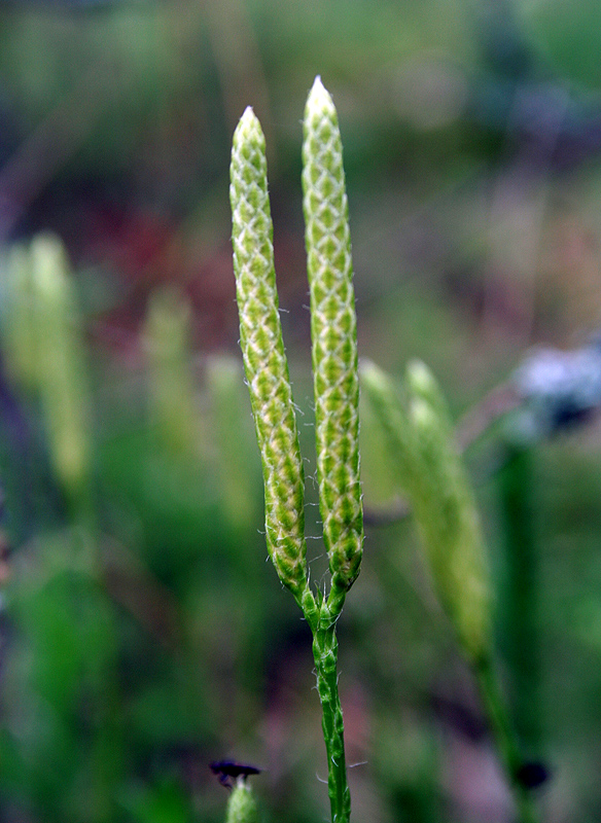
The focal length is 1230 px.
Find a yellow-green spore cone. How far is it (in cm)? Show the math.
Pixel: (331, 336)
Opposite edges: (319, 81), (344, 587)
Size in the image = √((344 - 319)² + (587 - 81)²) = 507 px
Actual size ≈ 4.0 cm
Depth = focal length · actual size / size in the image = 1230 · 4.0 / 507 = 9.7 cm
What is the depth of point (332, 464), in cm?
10.0
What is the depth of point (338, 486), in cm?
10.0
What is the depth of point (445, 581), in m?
0.14
